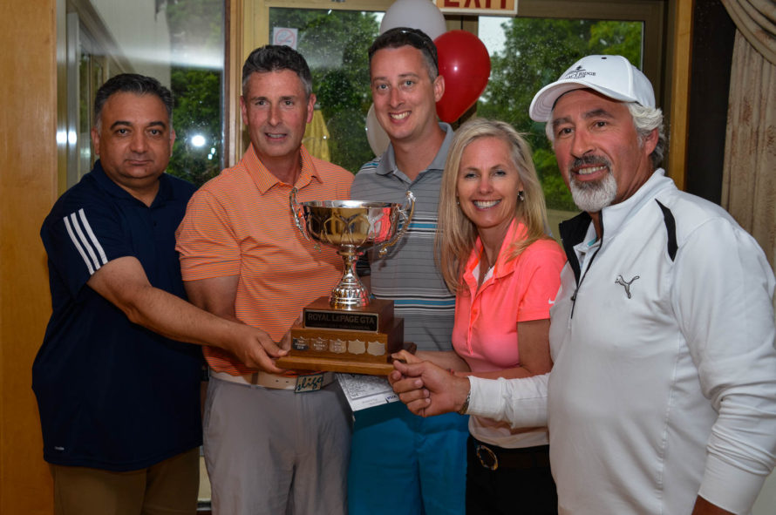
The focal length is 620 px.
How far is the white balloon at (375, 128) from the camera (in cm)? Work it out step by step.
Endpoints: (371, 105), (378, 157)
True size: about 25.3 cm
Size in the image = sqrt((378 - 371)^2 + (157 - 105)^2) = 52 px
Depth = focal length * true size / size in the image = 620 * 25.3 / 52 = 301.7 cm
